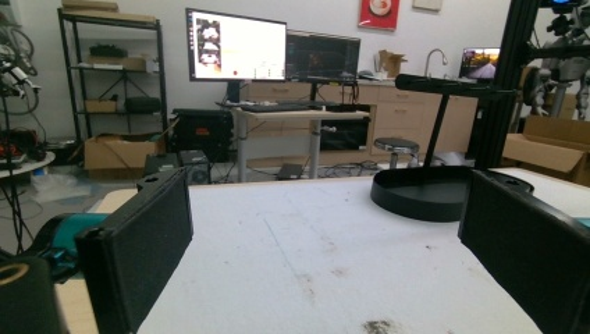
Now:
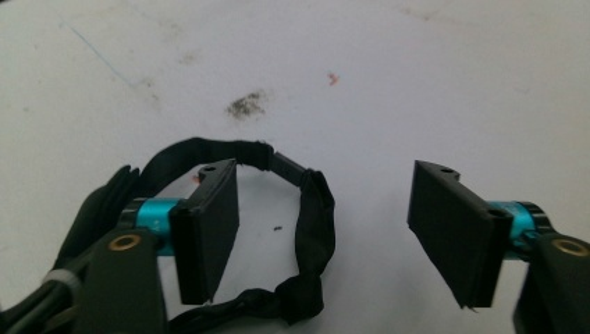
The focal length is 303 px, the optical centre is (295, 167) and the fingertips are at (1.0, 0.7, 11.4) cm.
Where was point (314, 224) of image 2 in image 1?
out of view
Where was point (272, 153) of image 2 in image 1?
out of view
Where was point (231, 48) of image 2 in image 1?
[371, 276]
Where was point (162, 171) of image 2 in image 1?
out of view
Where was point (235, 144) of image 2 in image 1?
out of view
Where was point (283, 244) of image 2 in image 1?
out of view
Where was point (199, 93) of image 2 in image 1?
[344, 303]
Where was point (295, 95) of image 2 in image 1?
out of view
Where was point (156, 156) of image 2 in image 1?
out of view
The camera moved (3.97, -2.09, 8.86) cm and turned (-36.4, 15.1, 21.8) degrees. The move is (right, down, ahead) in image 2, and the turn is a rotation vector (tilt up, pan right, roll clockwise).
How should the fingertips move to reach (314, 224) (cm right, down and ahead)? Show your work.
Match in image 1: out of view, so can't triangulate
Depth ≈ 11.6 cm
Right of the camera = (x - centre x) · depth / focal length = (314 - 295) · 11.6 / 303 = 0.7 cm
Down from the camera = (y - centre y) · depth / focal length = (224 - 167) · 11.6 / 303 = 2.2 cm
From the fingertips = (right, down, depth) - fingertips = (0.7, 2.2, 11.6) - (1.0, 0.7, 11.4) = (-0.3, 1.5, 0.2) cm
Would closing now pinch that exact spot? maybe
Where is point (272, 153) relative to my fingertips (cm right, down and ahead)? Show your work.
Match in image 1: out of view, so can't triangulate
Depth ≈ 14.7 cm
Right of the camera = (x - centre x) · depth / focal length = (272 - 295) · 14.7 / 303 = -1.1 cm
Down from the camera = (y - centre y) · depth / focal length = (153 - 167) · 14.7 / 303 = -0.7 cm
From the fingertips = (right, down, depth) - fingertips = (-1.1, -0.7, 14.7) - (1.0, 0.7, 11.4) = (-2.1, -1.4, 3.3) cm
Would closing now pinch that exact spot? no
